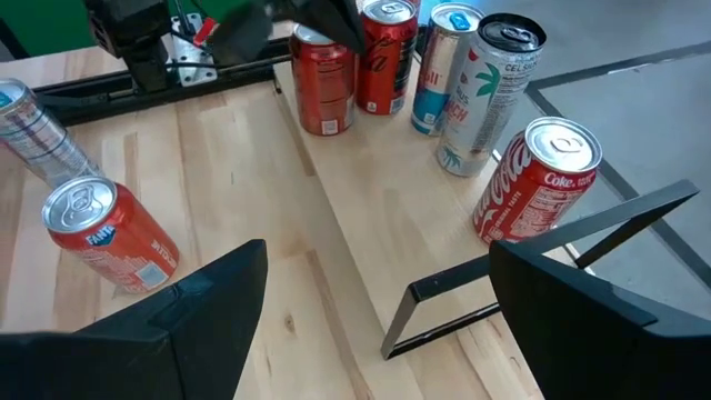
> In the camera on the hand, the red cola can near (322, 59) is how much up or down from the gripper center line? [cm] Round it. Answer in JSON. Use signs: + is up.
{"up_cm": 6}
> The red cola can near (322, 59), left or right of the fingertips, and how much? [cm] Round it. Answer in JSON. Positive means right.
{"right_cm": -4}
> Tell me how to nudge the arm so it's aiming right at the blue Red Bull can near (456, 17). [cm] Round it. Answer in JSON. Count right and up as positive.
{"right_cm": 9, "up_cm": 9}
